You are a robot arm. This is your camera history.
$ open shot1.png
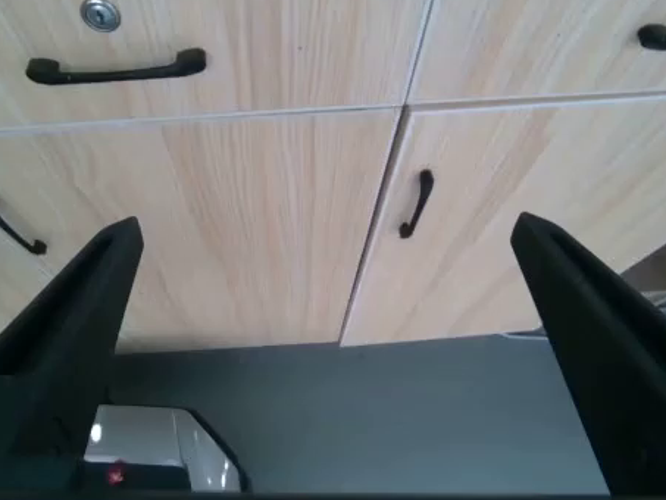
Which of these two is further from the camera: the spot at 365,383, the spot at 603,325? the spot at 365,383
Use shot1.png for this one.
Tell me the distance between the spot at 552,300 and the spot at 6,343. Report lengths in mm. 108 millimeters
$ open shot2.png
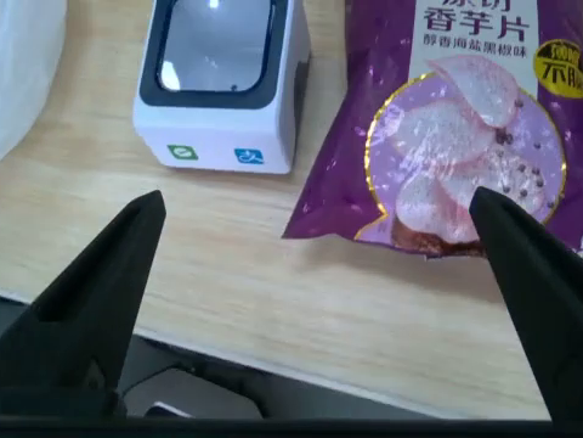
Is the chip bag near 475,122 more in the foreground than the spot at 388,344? yes
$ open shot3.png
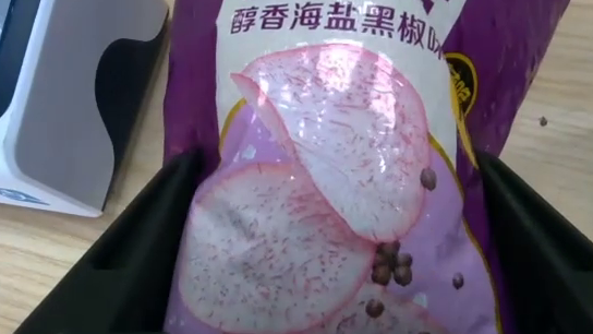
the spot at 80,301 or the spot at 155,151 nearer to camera the spot at 80,301
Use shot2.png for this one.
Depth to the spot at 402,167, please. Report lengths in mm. 203 millimeters
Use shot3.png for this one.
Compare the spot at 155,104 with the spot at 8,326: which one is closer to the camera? the spot at 8,326
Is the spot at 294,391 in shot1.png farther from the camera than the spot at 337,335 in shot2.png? yes
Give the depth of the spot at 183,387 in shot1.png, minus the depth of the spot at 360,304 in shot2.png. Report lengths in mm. 876 millimeters
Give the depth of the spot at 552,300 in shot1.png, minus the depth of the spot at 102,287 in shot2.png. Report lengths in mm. 24 millimeters
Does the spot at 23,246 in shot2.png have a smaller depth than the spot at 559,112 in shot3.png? no
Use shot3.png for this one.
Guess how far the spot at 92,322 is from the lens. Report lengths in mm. 63 millimeters
